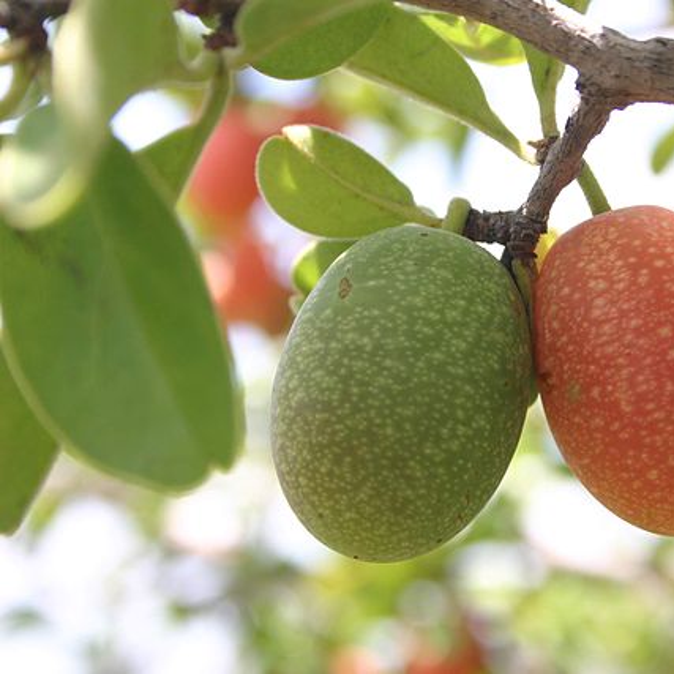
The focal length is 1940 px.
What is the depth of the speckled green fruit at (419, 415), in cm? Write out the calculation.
Edges: (402, 225), (402, 561)
Physical span: about 3.2 cm
Span in pixels = 561 - 225 = 336 px
Depth = focal length * physical span / span in pixels = 1940 * 3.2 / 336 = 18.5 cm
